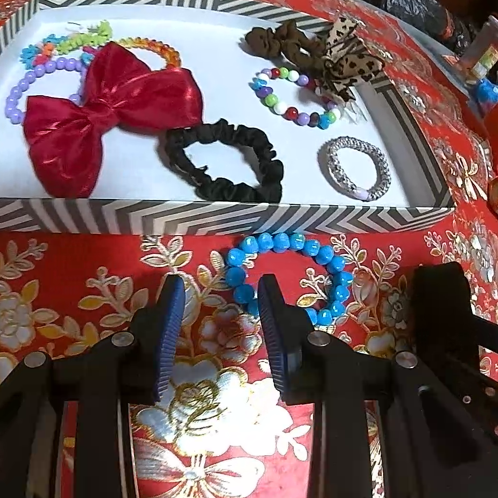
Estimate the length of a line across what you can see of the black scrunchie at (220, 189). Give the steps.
True size ≈ 6.4 cm
Opposite edges: (168, 157), (281, 163)
Apparent size = sqrt((281 - 168)^2 + (163 - 157)^2) = 113 px
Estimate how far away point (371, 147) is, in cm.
20.3
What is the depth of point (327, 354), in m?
0.07
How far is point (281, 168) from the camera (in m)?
0.17
